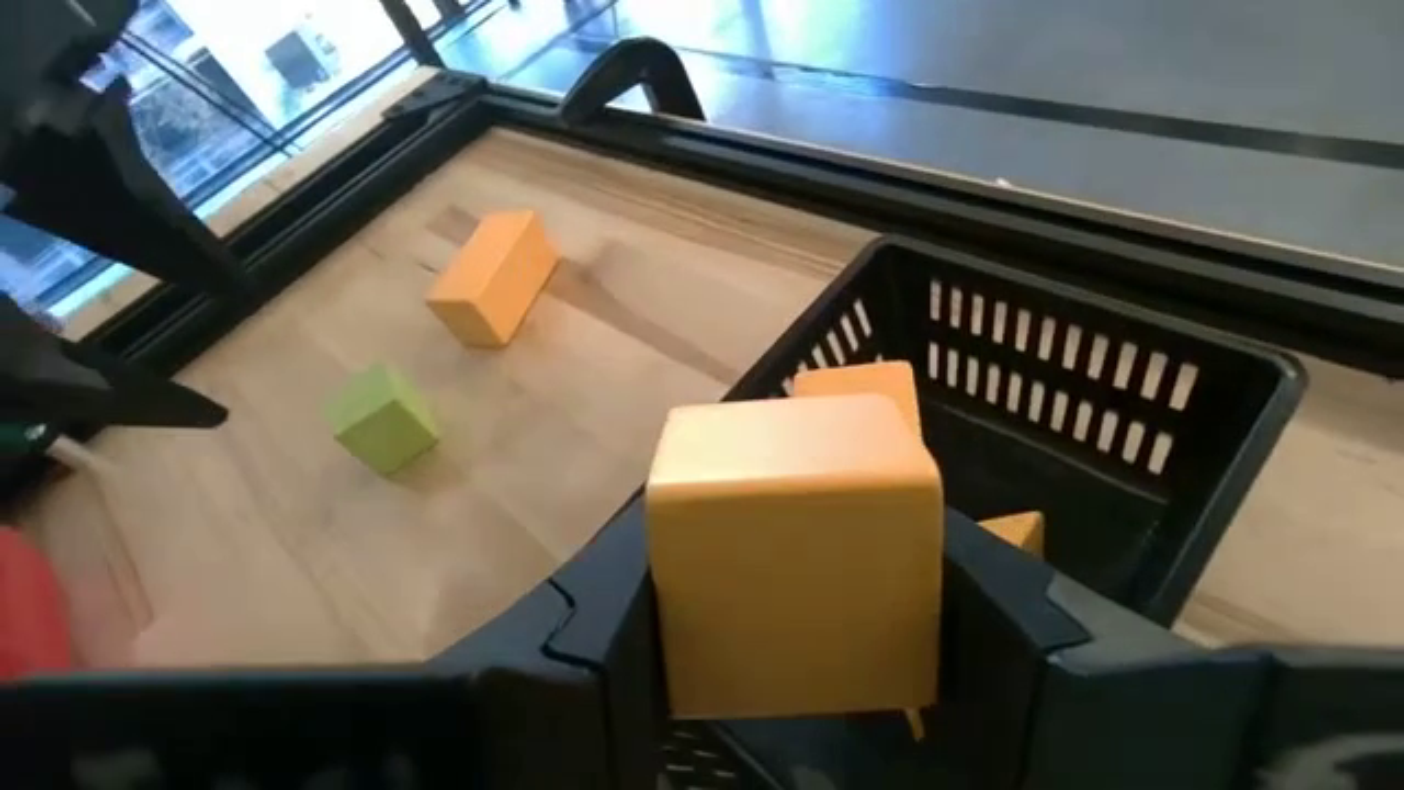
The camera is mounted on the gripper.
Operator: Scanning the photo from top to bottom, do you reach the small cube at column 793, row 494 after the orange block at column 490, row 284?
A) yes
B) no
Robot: A
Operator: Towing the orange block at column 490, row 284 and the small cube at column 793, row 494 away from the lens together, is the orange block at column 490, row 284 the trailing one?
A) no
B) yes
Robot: A
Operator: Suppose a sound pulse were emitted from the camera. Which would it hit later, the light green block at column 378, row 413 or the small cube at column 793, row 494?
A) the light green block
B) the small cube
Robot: A
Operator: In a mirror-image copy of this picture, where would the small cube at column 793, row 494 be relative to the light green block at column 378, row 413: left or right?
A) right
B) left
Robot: B
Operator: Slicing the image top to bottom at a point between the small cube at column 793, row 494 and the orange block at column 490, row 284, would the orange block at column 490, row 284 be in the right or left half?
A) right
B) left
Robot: B
